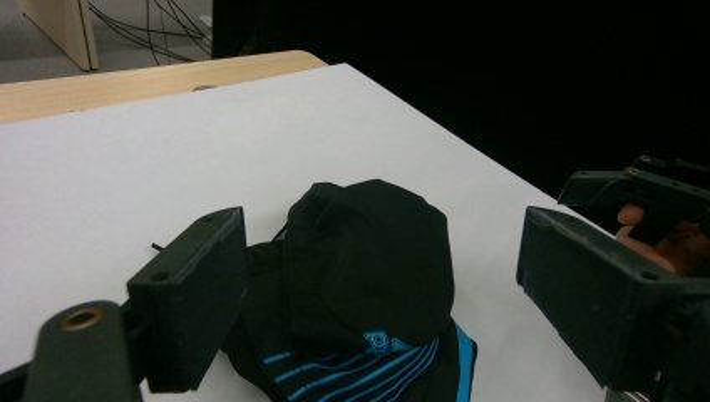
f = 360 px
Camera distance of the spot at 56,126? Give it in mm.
It's 326mm away.
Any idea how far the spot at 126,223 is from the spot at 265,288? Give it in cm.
That's roughly 14.8cm.
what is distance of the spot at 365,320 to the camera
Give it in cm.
18.7cm from the camera.
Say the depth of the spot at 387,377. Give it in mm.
It's roughly 186mm from the lens.
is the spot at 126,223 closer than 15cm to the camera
no
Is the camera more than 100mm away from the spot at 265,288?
yes
